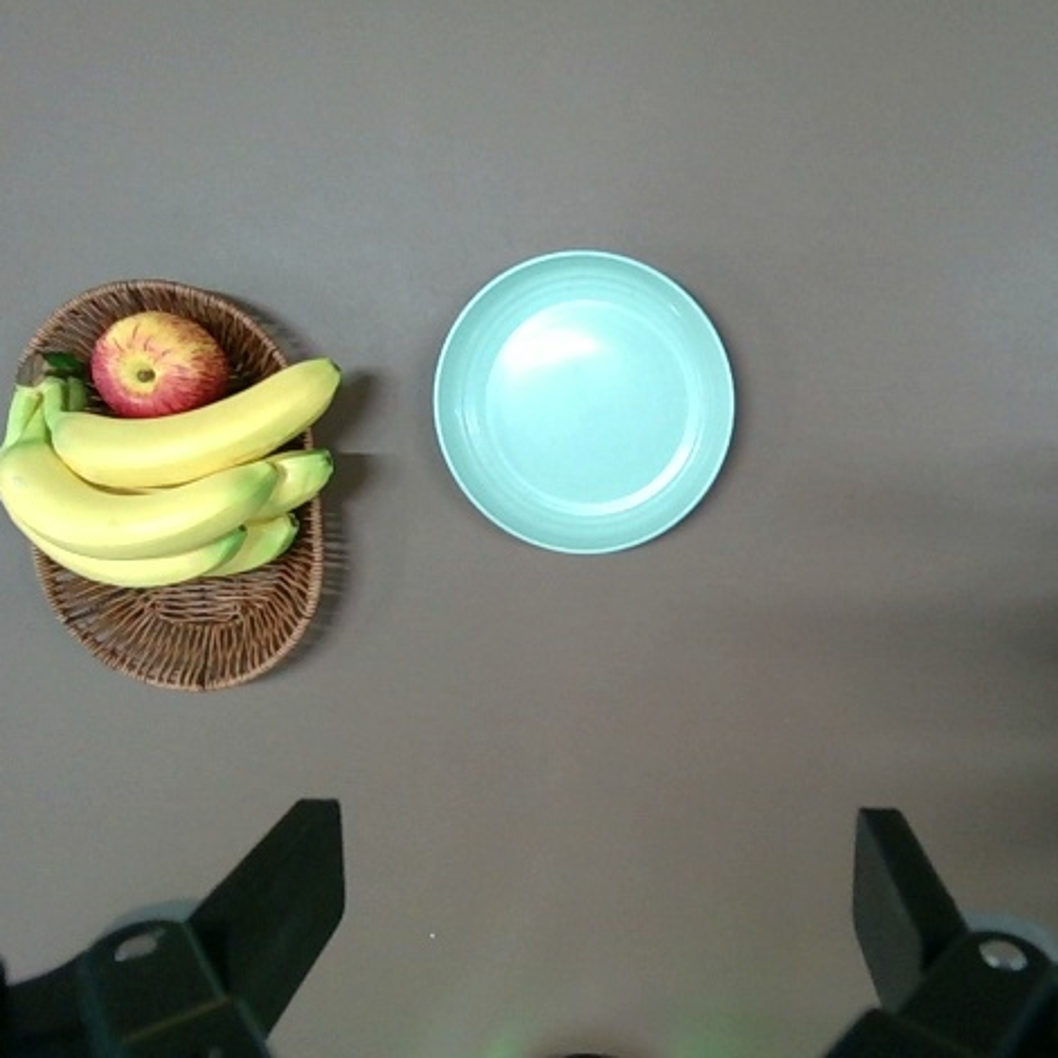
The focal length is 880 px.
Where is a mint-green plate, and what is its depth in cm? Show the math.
Location: (586, 381)
Edge pixels: (584, 250), (584, 552)
Apparent size = 552 - 250 = 302 px
Physical size ≈ 19.8 cm
Distance = focal length × physical size / apparent size = 880 × 19.8 / 302 = 57.7 cm
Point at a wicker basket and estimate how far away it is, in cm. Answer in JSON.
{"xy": [210, 631], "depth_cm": 62.5}
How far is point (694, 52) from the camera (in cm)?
55.7
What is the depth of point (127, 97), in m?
0.570
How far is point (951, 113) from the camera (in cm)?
55.9
